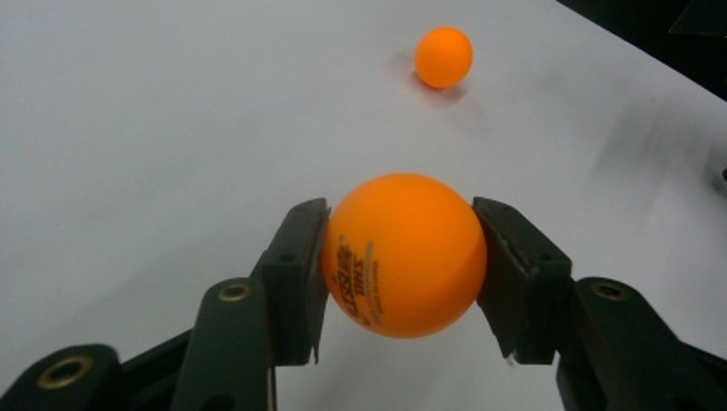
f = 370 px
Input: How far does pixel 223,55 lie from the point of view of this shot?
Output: 23.6 centimetres
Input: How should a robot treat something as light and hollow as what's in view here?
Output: Grip gently; avoid crushing it.
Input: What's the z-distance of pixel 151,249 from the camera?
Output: 15.7 centimetres
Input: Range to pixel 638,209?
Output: 25.2 centimetres
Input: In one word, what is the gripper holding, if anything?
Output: Ball
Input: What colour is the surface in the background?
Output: The surface is a pale greyish white.
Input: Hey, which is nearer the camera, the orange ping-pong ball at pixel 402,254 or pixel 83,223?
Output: The orange ping-pong ball at pixel 402,254
